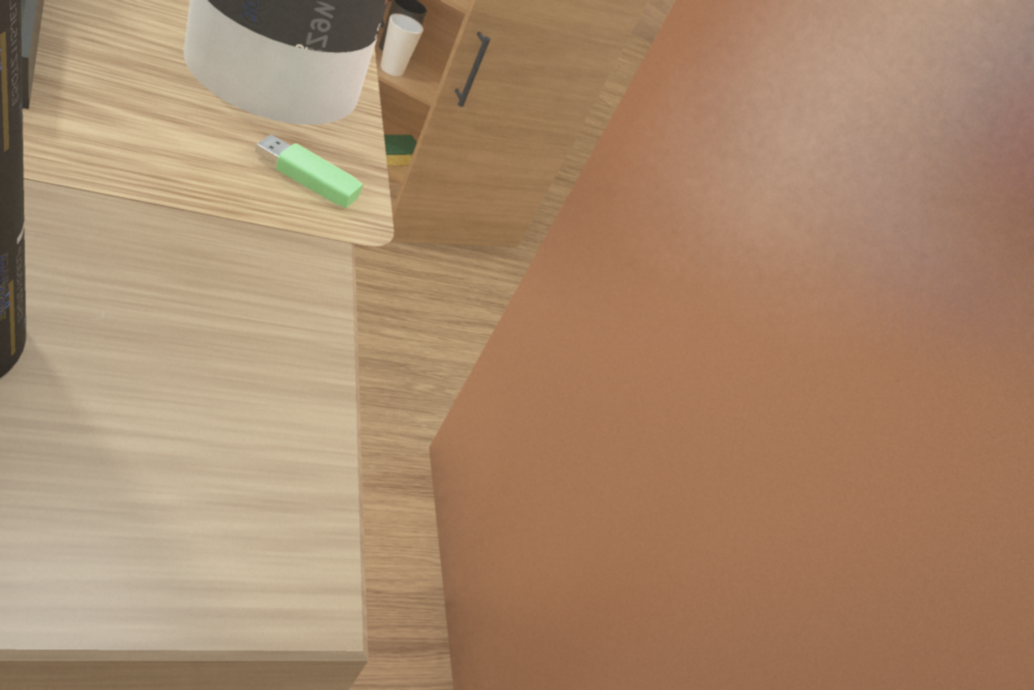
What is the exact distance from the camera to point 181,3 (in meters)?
0.421

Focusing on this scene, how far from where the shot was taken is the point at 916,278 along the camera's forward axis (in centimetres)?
48.1

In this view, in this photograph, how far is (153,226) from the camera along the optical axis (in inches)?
12.05

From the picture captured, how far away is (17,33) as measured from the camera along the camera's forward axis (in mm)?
174

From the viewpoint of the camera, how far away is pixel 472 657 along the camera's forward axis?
3.300 ft

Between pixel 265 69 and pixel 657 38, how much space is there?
21.97 inches

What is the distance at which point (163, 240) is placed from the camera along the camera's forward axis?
303 millimetres

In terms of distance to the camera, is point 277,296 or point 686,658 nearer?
point 277,296

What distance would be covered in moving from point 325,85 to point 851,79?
0.377 meters

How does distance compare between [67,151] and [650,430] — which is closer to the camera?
[67,151]

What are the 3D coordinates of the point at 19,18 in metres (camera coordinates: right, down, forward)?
(-0.110, -0.072, 0.175)

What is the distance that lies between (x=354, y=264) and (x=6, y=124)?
0.165 m

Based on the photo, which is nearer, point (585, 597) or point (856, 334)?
point (856, 334)

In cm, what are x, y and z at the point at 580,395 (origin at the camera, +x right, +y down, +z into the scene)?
(6.8, 5.4, 85.1)

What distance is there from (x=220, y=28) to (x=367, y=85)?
0.098 m

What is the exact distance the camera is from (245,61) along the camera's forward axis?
0.363 m

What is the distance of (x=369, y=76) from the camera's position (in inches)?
17.66

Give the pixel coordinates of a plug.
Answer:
(311, 170)
